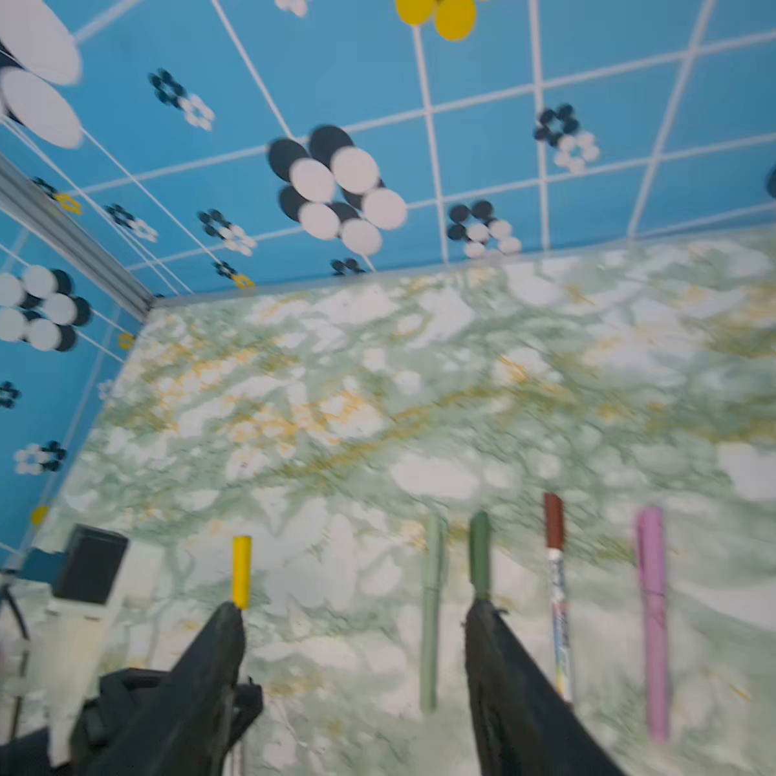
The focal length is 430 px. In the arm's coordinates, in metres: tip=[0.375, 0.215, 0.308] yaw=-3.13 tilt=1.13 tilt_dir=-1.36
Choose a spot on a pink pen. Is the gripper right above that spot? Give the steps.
Pink pen: pixel (649, 524)
Going straight down, the gripper lands at: (502, 682)
Offset right in the image ≈ 0.124 m
Offset up in the image ≈ 0.088 m
Image right, in the arm's axes = (cos(yaw), sin(yaw)) = (cos(-3.13), sin(-3.13)) = (-1.000, -0.012)
Image up, in the arm's axes = (-sin(yaw), cos(yaw)) = (0.012, -1.000)
Move = offset right · image right + offset up · image up = 0.124 · (-1.000, -0.012) + 0.088 · (0.012, -1.000) = (-0.123, -0.089) m
New position = tip + move = (0.375, 0.215) + (-0.123, -0.089) = (0.252, 0.126) m
Distance to move = √((-0.123)² + (-0.089)²) = 0.152 m
Lined up (within 0.02 m)? 0.152 ≥ 0.02, so no
